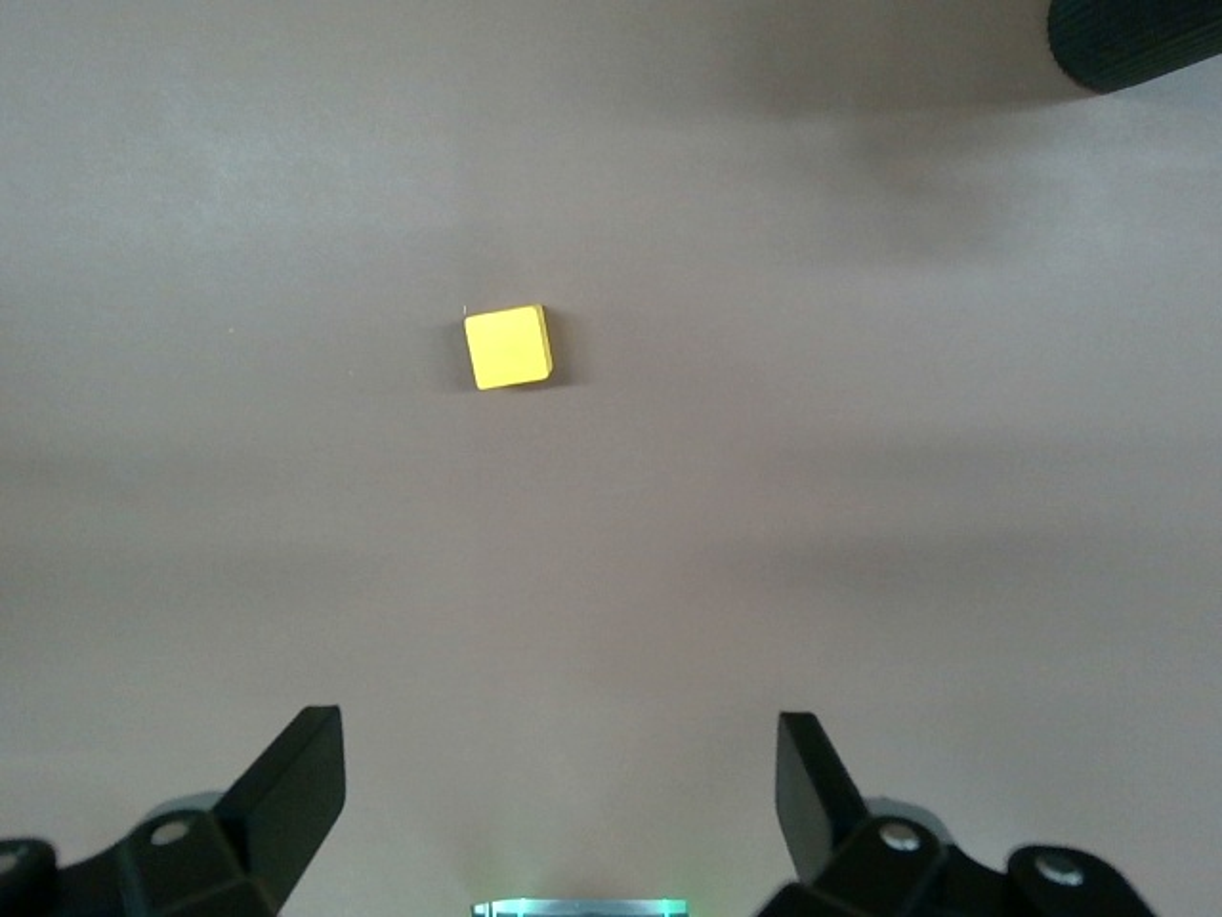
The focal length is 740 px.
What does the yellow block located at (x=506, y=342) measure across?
I'd say 5.0 centimeters.
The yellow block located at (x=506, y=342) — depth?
48.7 centimeters, roughly.
